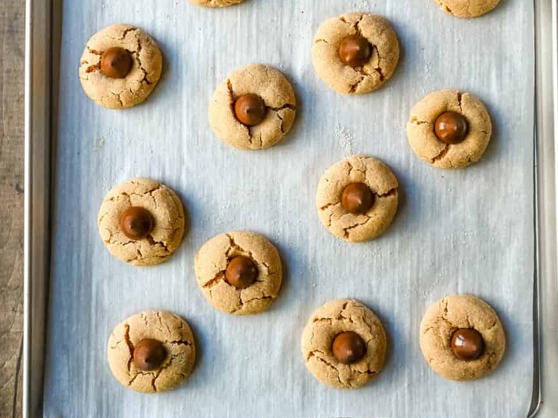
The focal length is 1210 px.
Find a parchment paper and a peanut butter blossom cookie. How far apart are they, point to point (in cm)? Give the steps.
Parchment paper: pixel (326, 123), depth ~ 74.8 cm
Peanut butter blossom cookie: pixel (358, 198), depth ~ 71.8 cm
Gap in the image plane ~ 4.6 cm
Depth gap = 74.8 - 71.8 = 3.0 cm
Straight-line distance = sqrt(gap in the image plane**2 + depth gap**2) = sqrt(4.6**2 + 3.0**2) = 5.5 cm
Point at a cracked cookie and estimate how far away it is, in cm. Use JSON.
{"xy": [141, 222], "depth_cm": 71.9}
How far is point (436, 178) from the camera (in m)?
0.744
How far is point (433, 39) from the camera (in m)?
0.749
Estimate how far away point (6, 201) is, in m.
0.764
